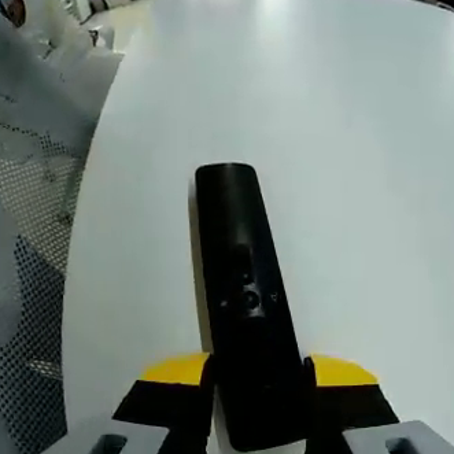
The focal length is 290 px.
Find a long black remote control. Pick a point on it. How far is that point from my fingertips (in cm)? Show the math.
Where the fingertips would meet: at (279, 332), depth ≈ 12.8 cm
Long black remote control: at (258, 364), depth ≈ 10.5 cm
Ahead = object depth - fingertip depth = 10.5 - 12.8 = -2.3 cm
Right of the fingertips ≈ -1.0 cm
Down from the fingertips ≈ 0.5 cm
Total distance = √(ahead² + right² + down²) = √((-2.3)² + (-1.0)² + 0.5²) = 2.6 cm
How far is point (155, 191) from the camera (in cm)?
17.7
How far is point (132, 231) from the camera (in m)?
0.161
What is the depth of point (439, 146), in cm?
20.4
